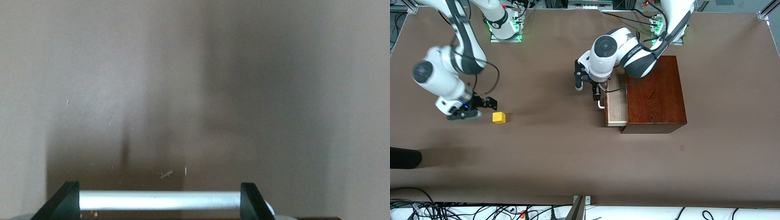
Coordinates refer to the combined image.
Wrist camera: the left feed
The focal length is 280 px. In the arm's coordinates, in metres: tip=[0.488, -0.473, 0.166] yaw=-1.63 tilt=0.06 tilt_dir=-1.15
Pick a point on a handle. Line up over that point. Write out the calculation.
Handle: at (158, 200)
Spot straight below the gripper: (162, 127)
Error right in the image ≈ -0.004 m
Error up in the image ≈ -0.041 m
Image right, in the arm's axes = (cos(yaw), sin(yaw)) = (cos(-1.63), sin(-1.63)) = (-0.059, -0.998)
Image up, in the arm's axes = (-sin(yaw), cos(yaw)) = (0.998, -0.059)
Move = error right * image right + error up * image up = -0.004 * (-0.059, -0.998) + (-0.041) * (0.998, -0.059) = (-0.041, 0.006) m
Goal = tip + move = (0.488, -0.473) + (-0.041, 0.006) = (0.447, -0.467) m
Distance to move = sqrt((-0.041)^2 + 0.006^2) = 0.041 m
Lined up before the move (within 0.02 m)? 0.041 >= 0.02, so no
